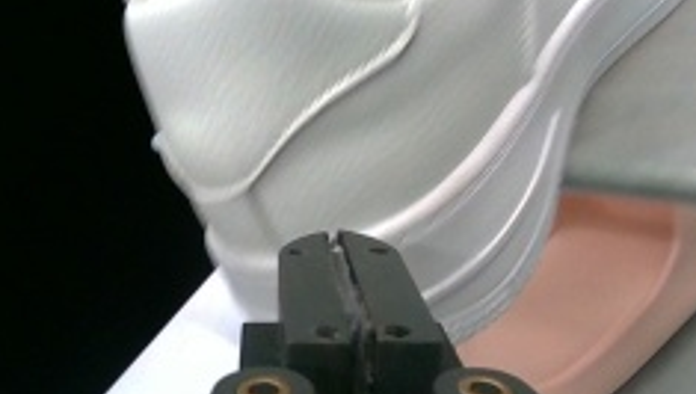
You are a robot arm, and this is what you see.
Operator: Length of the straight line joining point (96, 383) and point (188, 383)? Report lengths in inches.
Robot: Approx. 31.1 inches.
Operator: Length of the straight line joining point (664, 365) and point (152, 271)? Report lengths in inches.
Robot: Approx. 41.5 inches.
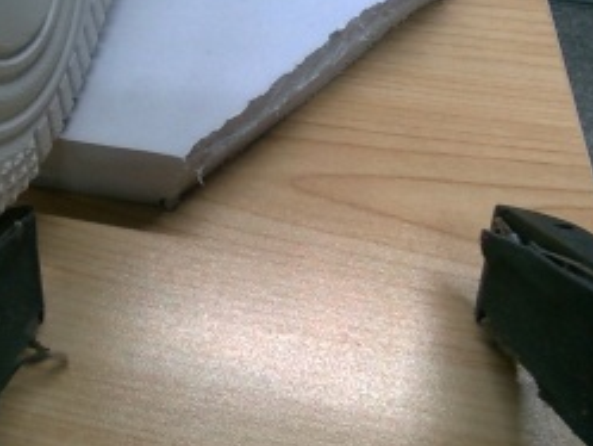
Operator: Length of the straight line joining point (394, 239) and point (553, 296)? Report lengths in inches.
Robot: Approx. 1.8 inches.
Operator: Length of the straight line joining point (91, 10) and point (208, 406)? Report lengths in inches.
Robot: Approx. 3.4 inches.
